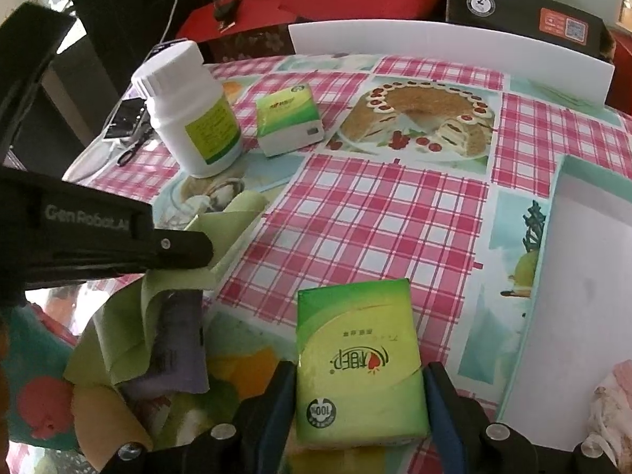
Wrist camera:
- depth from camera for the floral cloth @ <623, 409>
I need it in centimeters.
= 8.4
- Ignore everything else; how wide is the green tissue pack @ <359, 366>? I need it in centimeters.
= 4.5
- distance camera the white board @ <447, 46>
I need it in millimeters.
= 289
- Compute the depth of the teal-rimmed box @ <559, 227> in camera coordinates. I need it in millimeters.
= 158
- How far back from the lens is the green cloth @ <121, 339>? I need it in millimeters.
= 129
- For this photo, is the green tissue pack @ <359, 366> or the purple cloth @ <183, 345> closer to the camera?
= green tissue pack
